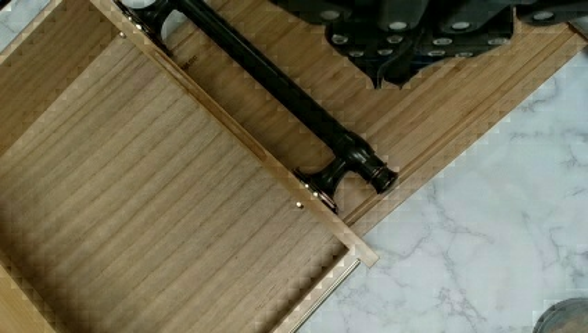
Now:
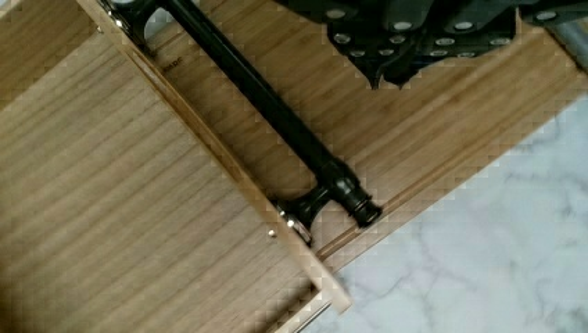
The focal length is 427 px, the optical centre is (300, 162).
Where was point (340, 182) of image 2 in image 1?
[356, 153]
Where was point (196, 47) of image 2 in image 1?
[207, 46]
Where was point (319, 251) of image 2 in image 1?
[344, 220]
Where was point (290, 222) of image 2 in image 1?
[315, 193]
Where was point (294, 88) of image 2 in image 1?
[305, 72]
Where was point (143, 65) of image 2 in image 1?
[165, 64]
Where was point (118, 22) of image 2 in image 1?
[138, 26]
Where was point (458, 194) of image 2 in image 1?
[467, 156]
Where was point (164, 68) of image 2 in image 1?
[181, 67]
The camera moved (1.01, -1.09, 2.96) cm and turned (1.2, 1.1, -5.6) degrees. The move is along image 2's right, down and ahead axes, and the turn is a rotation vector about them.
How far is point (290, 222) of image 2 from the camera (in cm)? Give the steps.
In image 1: (315, 193)
Lens distortion: small
Without the rotation = (315, 193) rotated by (-1.2, -1.1, 5.6) degrees = (303, 203)
Parallax in y = 203 - 222 = -19 px
Pixels from centre = 203 - 162 = 41 px
Depth = (focal length * move down - pixels from centre * move ahead) / parallax = (427 * (-1.09) - 41 * 2.96) / (-19) = (-465.43 - 121.36) / (-19) = -586.79 / (-19) = 30.9 cm
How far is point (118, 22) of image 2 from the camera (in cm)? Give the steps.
In image 1: (138, 26)
Lens distortion: small
Without the rotation = (138, 26) rotated by (-1.2, -1.1, 5.6) degrees = (143, 19)
Parallax in x = 143 - 118 = 25 px
Pixels from centre = 143 - 300 = -157 px
Depth = (focal length * move right - pixels from centre * move ahead) / parallax = (427 * 1.01 - (-157) * 2.96) / 25 = (431.27 - (-464.72)) / 25 = 895.99 / 25 = 35.8 cm
